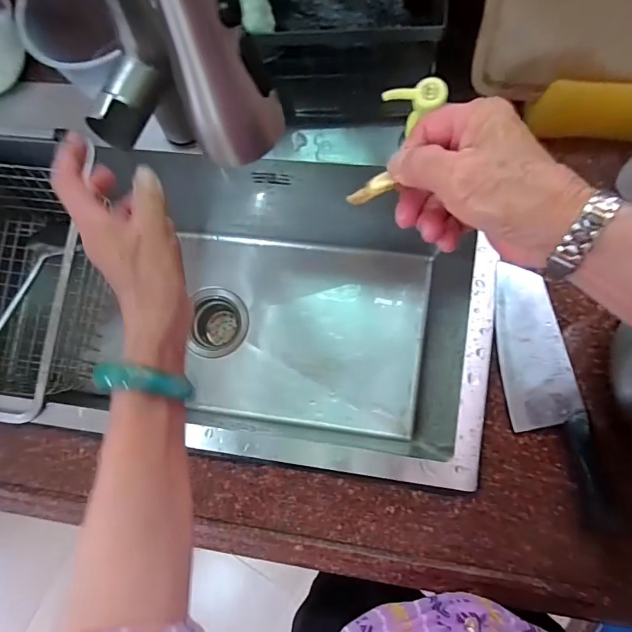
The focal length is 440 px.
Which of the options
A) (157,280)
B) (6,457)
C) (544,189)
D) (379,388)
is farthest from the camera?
(379,388)

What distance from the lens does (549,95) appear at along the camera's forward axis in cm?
45.8

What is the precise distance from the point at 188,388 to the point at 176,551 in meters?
0.103

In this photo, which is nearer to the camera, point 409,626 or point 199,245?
point 409,626

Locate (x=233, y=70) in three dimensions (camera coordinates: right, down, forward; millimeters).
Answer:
(-40, -113, 221)

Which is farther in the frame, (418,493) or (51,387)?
(51,387)

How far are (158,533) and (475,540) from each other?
0.302 metres

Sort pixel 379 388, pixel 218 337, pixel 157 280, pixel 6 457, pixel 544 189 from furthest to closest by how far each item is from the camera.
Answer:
pixel 218 337 → pixel 379 388 → pixel 6 457 → pixel 157 280 → pixel 544 189

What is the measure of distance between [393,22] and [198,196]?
373mm

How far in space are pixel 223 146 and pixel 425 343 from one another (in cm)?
45.8

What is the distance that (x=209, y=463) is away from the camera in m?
0.438

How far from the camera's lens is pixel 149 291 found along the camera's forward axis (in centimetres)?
26.9

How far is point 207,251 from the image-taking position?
2.281ft

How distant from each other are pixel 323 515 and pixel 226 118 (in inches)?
13.97

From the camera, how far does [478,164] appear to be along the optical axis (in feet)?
0.786

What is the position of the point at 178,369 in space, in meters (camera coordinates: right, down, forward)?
(-0.091, 0.036, 0.283)

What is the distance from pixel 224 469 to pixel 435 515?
0.218 m

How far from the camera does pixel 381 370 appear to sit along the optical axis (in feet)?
2.116

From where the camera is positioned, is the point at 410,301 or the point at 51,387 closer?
the point at 51,387

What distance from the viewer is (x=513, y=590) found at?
388 millimetres

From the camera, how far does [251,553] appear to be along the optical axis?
1.363ft

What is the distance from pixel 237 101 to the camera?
23.4cm

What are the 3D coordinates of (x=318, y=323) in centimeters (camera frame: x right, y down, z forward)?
(0.2, 1.5, 67.1)
